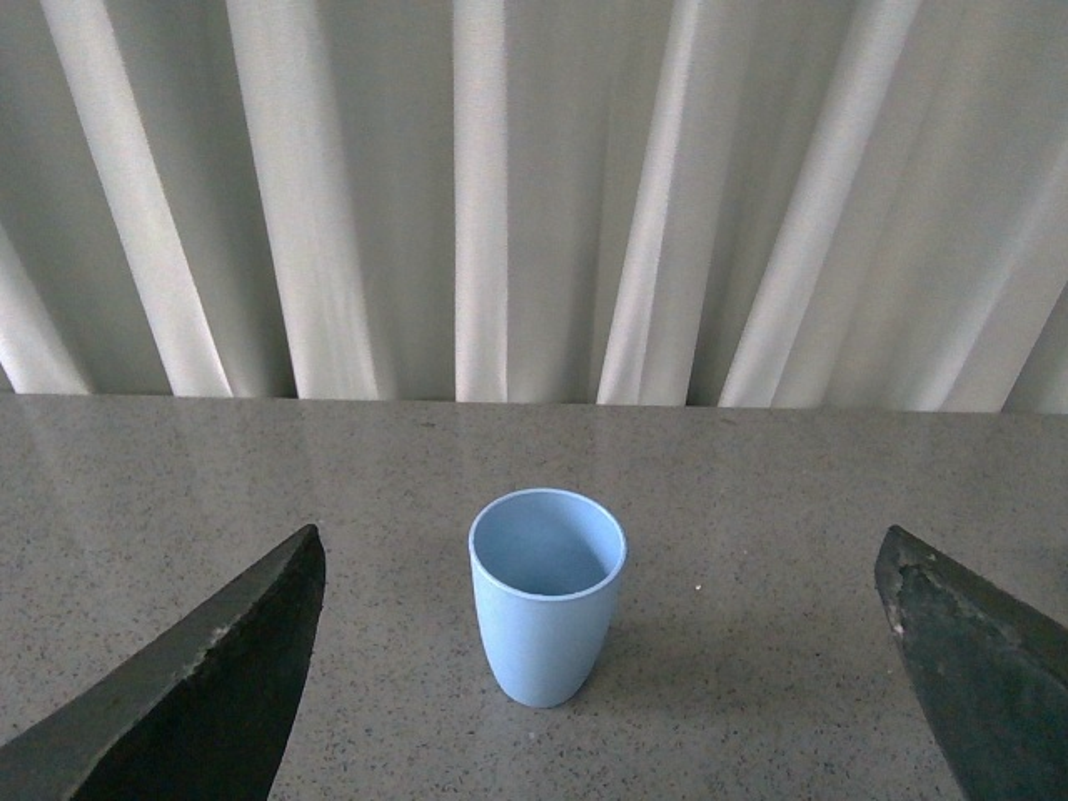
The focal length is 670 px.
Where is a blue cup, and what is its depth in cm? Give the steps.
Position in the image: (546, 549)
Edges: (548, 489), (548, 706)
Span in the image = 706 - 489 = 217 px
Actual span ≈ 12.0 cm
Depth = focal length × actual span / span in the image = 670 × 12.0 / 217 = 37.1 cm
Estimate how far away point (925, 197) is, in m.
0.55
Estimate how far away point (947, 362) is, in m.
0.63
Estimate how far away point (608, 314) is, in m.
0.62
